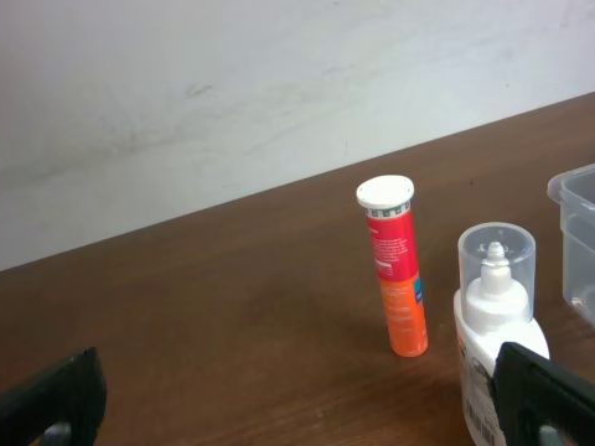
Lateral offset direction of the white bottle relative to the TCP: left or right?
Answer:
Pretty sure it's right.
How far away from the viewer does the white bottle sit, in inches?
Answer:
Roughly 7.1 in from the viewpoint.
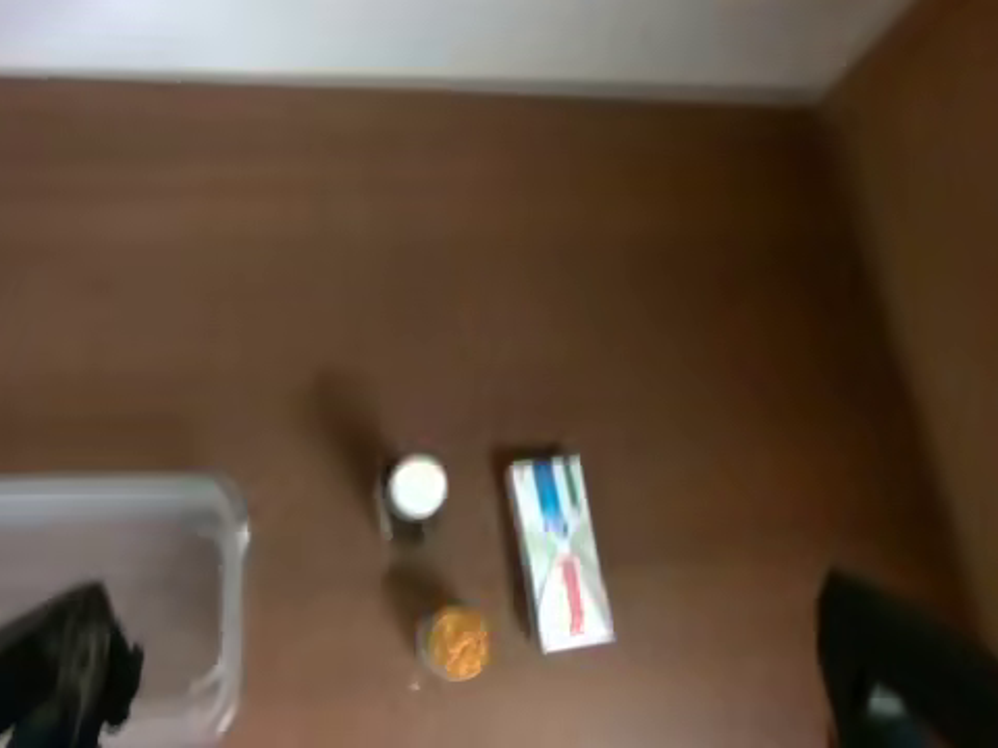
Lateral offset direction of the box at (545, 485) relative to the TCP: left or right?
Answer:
Pretty sure it's right.
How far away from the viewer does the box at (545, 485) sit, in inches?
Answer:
Roughly 18.2 in from the viewpoint.
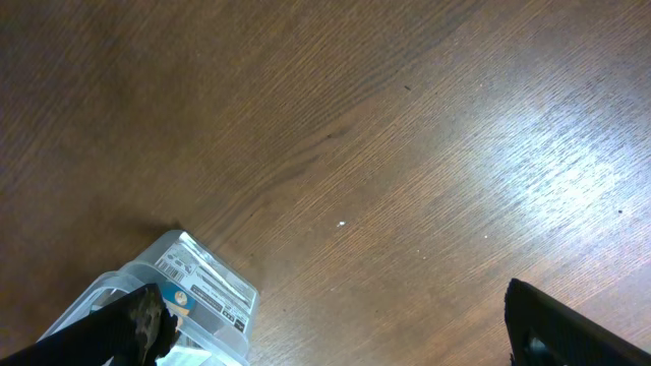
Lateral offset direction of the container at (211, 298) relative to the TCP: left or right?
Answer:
Pretty sure it's left.
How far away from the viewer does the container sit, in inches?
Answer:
Roughly 10.6 in from the viewpoint.
